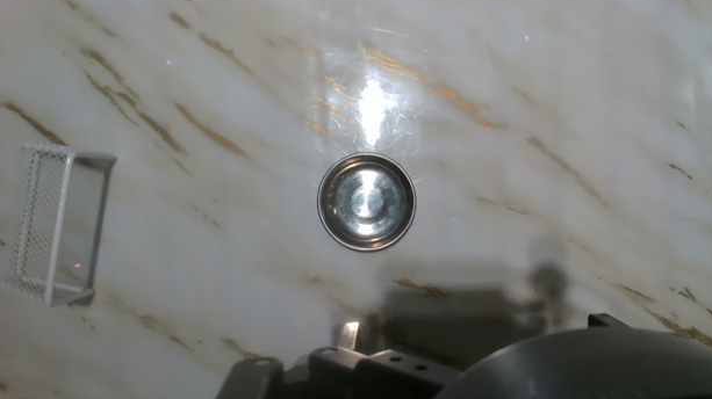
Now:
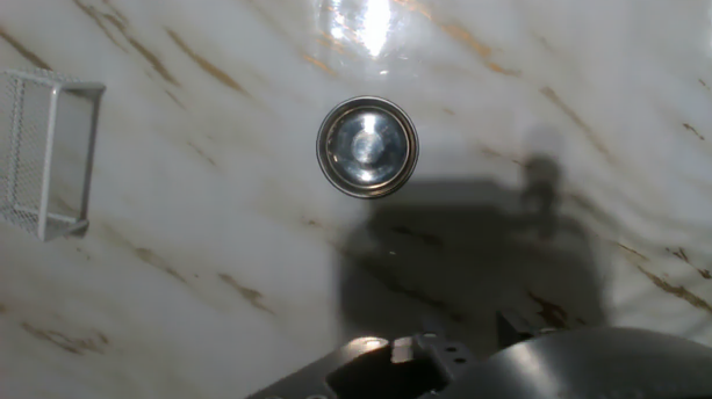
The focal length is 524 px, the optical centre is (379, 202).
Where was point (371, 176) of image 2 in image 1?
[371, 230]
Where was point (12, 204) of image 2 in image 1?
[20, 277]
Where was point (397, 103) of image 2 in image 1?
[394, 159]
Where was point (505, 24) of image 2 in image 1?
[489, 83]
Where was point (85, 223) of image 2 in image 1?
[91, 292]
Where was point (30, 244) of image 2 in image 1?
[35, 316]
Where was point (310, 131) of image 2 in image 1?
[311, 190]
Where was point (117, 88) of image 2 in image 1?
[128, 159]
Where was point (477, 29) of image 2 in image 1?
[463, 88]
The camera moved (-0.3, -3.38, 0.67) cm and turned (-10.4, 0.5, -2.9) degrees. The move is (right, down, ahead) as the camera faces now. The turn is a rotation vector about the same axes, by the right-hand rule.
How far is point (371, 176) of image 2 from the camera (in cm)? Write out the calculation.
In image 1: (371, 230)
Lens distortion: small
Corrected for the turn = (371, 230) rotated by (10.4, -0.5, 2.9) degrees = (367, 134)
Shift in y = 134 - 176 = -42 px
Pixels from centre = 134 - 202 = -68 px
Depth = (focal length * move down - pixels from centre * move ahead) / shift = (524 * (-3.38) - (-68) * 0.67) / (-42) = (-1771.12 - (-45.56)) / (-42) = -1725.56 / (-42) = 41.1 cm
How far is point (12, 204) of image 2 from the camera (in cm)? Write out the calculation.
In image 1: (20, 277)
Lens distortion: small
Corrected for the turn = (20, 277) rotated by (10.4, -0.5, 2.9) degrees = (15, 163)
Shift in y = 163 - 204 = -41 px
Pixels from centre = 163 - 202 = -39 px
Depth = (focal length * move down - pixels from centre * move ahead) / shift = (524 * (-3.38) - (-39) * 0.67) / (-41) = (-1771.12 - (-26.13)) / (-41) = -1744.99 / (-41) = 42.6 cm
